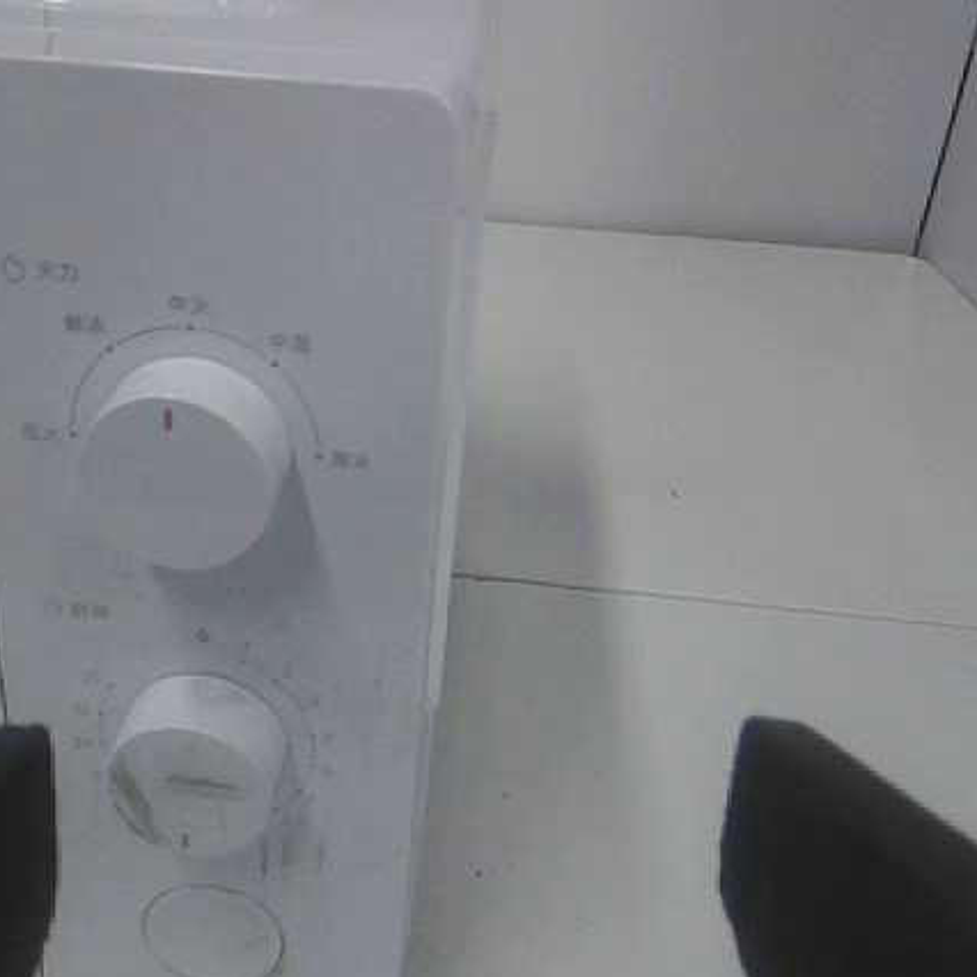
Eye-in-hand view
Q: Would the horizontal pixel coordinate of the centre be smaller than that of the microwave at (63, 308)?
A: No
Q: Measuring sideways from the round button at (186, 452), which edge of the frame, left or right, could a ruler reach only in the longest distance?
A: Right
